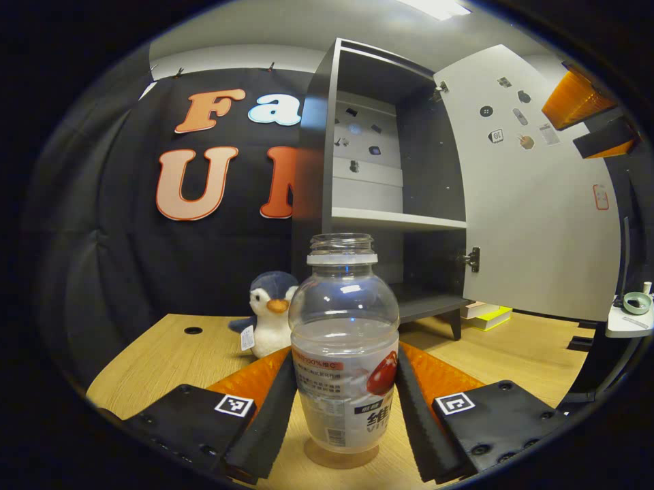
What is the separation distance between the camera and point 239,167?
0.66 m

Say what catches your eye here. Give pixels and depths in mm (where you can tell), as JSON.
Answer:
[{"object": "penguin plush", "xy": [270, 312], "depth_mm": 351}, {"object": "clear bottle", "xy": [343, 354]}, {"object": "round brown coaster", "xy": [341, 457]}, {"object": "dark cabinet", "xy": [387, 177], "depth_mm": 650}, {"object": "tape roll", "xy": [636, 303]}, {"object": "wooden table", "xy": [169, 354]}]

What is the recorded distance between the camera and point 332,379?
87 millimetres

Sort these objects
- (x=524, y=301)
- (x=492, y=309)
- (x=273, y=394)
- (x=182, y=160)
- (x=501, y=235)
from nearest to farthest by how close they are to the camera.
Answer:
(x=273, y=394)
(x=524, y=301)
(x=501, y=235)
(x=492, y=309)
(x=182, y=160)

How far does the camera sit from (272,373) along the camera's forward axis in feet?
0.32

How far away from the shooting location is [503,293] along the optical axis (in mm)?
321

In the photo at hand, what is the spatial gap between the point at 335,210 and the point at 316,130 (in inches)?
8.05

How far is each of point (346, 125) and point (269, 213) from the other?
42.8 centimetres

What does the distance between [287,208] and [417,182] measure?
0.42 meters

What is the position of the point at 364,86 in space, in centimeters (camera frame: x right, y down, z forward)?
(11.7, -65.3, 57.7)

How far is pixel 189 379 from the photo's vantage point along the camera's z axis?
268mm

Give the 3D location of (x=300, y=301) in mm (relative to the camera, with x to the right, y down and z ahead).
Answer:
(-14, 33, 109)

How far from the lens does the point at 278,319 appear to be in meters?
0.36

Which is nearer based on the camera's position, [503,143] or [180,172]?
[503,143]

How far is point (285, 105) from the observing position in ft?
2.40

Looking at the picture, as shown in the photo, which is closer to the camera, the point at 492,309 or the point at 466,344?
the point at 466,344

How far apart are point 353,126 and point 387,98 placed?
0.760 feet

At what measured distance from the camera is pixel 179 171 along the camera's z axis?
596 mm
